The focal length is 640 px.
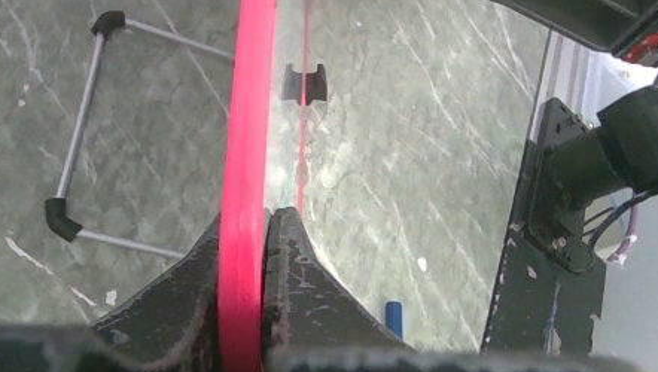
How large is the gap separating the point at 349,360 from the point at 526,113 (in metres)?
0.675

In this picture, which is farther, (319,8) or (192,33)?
(319,8)

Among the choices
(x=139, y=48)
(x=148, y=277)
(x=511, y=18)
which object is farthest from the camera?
(x=511, y=18)

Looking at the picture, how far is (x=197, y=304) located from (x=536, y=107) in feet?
2.148

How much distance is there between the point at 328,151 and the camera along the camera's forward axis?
0.483 meters

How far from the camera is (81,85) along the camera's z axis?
1.228ft

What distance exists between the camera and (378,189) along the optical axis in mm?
500

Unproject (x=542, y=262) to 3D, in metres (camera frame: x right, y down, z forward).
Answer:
(0.188, 0.067, 0.588)

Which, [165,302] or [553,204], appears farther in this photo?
[553,204]

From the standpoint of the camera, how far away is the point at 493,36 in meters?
0.693

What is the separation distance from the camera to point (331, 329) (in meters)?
0.081

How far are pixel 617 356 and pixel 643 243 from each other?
164mm

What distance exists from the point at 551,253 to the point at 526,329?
86mm

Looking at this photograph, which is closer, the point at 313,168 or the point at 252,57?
the point at 252,57

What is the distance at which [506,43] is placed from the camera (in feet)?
2.315

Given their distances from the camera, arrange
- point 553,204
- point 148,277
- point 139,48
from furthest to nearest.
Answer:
point 553,204 → point 139,48 → point 148,277

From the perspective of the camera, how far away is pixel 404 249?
0.495 meters

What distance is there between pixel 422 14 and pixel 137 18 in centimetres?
30.7

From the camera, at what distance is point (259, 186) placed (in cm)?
9.7

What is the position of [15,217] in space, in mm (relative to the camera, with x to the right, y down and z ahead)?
(-164, 17, 326)

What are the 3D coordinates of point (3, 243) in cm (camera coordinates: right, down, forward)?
(-16.6, 2.9, 31.9)

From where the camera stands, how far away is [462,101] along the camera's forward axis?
2.008 feet

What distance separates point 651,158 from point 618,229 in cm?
15.9
